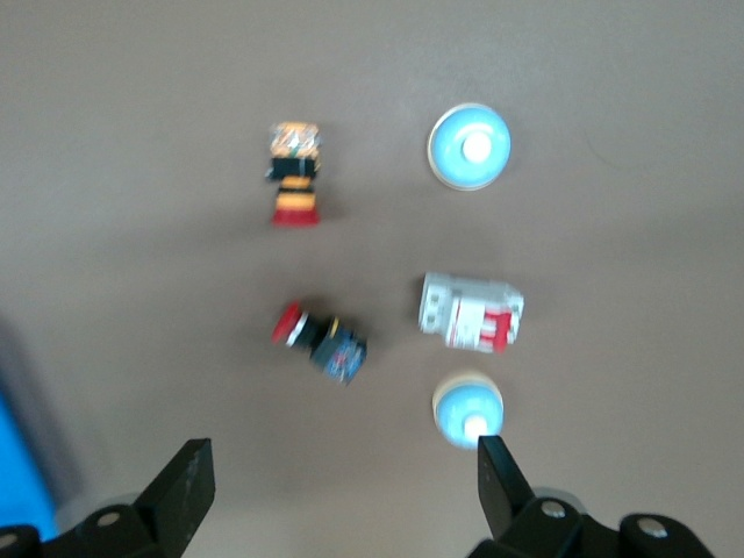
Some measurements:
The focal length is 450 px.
how far forward along the gripper's axis is the white breaker at pixel <473, 313> relative to the finger tips Answer: 172 millimeters
Which horizontal and vertical shift centers the end effector on the white breaker at pixel <473, 313>? Answer: 86 millimeters to the right, 16 millimeters up
